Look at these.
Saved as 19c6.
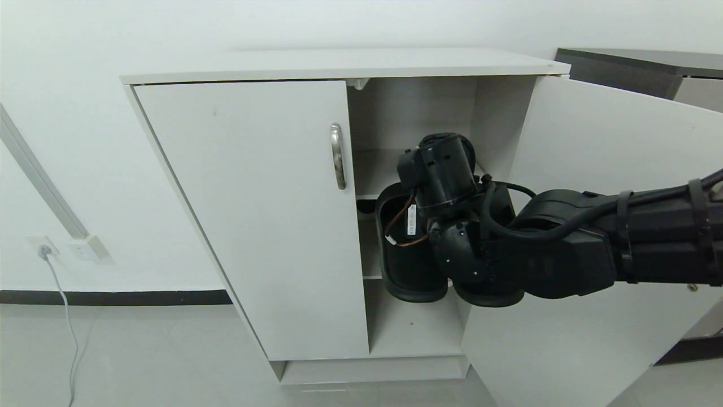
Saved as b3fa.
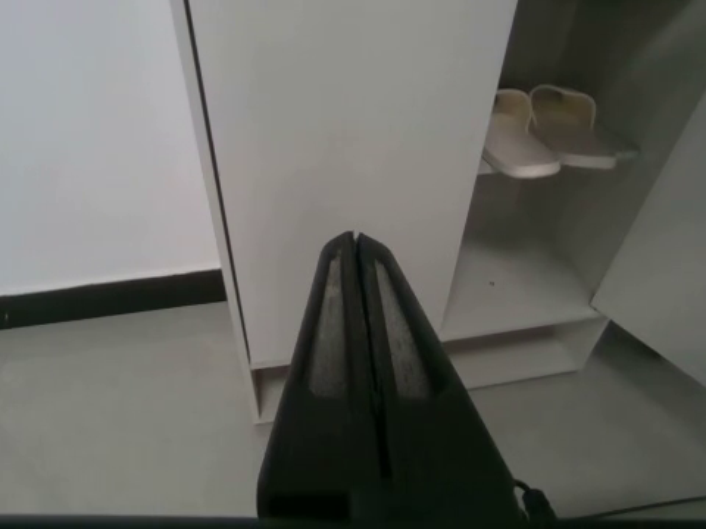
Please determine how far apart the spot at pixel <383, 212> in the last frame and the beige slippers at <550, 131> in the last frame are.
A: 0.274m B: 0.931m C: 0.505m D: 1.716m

A: 0.274m

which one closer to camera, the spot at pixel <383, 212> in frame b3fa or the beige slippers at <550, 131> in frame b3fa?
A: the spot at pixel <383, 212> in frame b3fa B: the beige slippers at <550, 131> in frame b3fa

A: the spot at pixel <383, 212> in frame b3fa

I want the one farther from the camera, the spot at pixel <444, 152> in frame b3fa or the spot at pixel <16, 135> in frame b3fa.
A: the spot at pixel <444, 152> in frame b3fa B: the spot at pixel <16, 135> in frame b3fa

B: the spot at pixel <16, 135> in frame b3fa

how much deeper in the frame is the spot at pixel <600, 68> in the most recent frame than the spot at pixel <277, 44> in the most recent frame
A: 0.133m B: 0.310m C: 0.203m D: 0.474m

B: 0.310m

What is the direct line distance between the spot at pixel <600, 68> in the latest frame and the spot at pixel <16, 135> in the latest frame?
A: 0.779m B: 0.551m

A: 0.779m

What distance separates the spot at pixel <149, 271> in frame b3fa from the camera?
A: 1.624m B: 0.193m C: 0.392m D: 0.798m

D: 0.798m

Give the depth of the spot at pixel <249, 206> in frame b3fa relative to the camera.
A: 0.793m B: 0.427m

B: 0.427m

